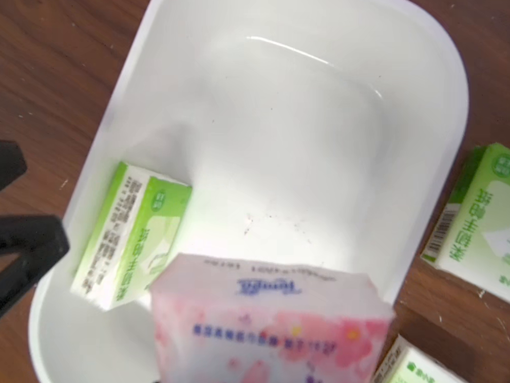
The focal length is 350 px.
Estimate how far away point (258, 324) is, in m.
0.07
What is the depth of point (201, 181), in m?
0.24
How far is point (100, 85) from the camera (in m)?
0.25
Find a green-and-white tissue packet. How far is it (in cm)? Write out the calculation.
Position in the image: (131, 237)
Opposite edges: (103, 309), (157, 176)
Apparent size = sqrt((157 - 103)^2 + (309 - 176)^2) = 144 px
True size: about 7.6 cm
Distance from the camera = focal length * true size / apparent size = 350 * 7.6 / 144 = 18.5 cm
